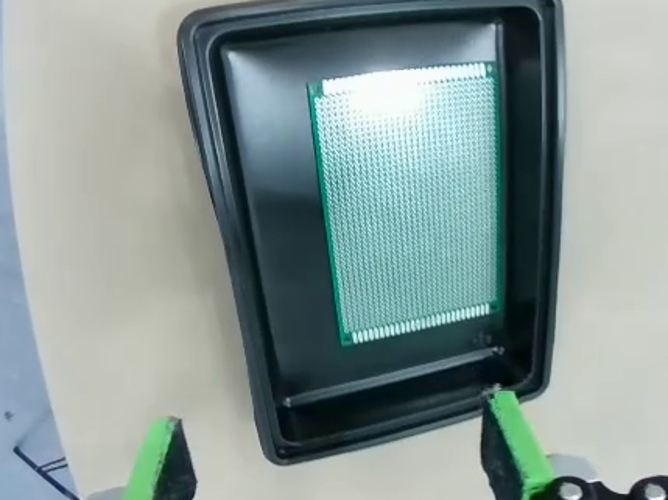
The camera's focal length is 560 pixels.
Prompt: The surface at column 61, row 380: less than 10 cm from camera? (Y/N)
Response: N

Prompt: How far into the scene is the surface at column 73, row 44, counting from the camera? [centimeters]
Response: It's 18 cm away.

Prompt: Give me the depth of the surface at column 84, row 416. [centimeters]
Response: Somewhere near 24 cm.

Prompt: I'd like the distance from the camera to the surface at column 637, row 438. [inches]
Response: 13 in from the camera.

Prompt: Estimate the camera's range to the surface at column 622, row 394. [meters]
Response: It's about 0.31 m away.

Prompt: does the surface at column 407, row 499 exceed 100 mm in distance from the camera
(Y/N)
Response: Y

